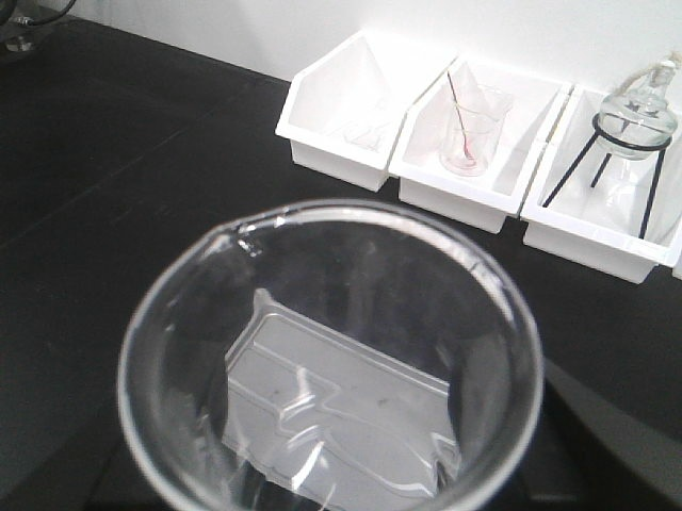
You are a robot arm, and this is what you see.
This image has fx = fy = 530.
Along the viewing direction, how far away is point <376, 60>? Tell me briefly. Roughly 783 millimeters.
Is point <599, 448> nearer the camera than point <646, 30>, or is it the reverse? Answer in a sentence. Pretty sure it's point <599, 448>.
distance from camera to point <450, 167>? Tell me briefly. Looks like 714 millimeters.
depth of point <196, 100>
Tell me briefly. Looks like 830 millimeters.
